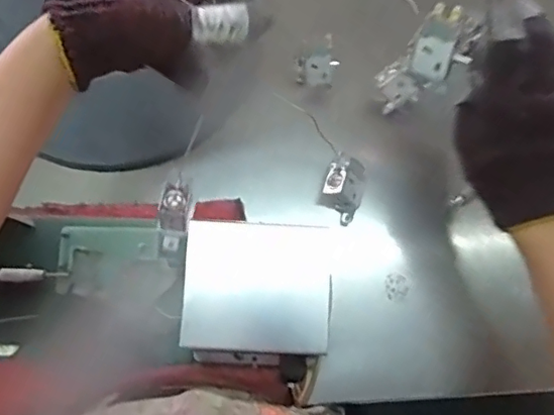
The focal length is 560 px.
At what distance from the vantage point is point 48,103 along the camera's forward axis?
15.04 inches

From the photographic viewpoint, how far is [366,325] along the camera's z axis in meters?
0.625

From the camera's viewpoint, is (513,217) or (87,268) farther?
(87,268)

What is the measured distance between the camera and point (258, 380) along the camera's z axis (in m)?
0.523

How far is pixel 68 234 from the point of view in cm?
51.8

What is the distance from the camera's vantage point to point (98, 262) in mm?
523

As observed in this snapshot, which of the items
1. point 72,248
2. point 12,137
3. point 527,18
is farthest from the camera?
point 72,248

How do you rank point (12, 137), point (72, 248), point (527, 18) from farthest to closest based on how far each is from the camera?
point (72, 248) → point (527, 18) → point (12, 137)

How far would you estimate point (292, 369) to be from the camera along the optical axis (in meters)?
0.524

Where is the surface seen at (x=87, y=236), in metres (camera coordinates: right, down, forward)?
(-0.176, 0.027, 0.520)

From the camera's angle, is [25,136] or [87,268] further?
[87,268]

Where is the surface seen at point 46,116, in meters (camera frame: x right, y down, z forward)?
(-0.158, -0.062, 0.384)

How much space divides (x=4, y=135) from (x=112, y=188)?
41.4 centimetres

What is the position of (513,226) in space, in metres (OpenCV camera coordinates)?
(0.182, 0.015, 0.430)

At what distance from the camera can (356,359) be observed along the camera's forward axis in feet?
1.998

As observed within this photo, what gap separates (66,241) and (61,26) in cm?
22.4

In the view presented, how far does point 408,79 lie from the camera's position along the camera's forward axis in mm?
555

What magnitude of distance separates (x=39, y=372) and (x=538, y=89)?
1.649 ft

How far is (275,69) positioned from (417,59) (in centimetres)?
20.2

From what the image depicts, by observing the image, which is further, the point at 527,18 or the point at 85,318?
the point at 85,318

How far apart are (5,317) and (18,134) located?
24.5cm

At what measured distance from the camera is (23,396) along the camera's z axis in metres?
0.534

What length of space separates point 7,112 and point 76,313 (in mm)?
254
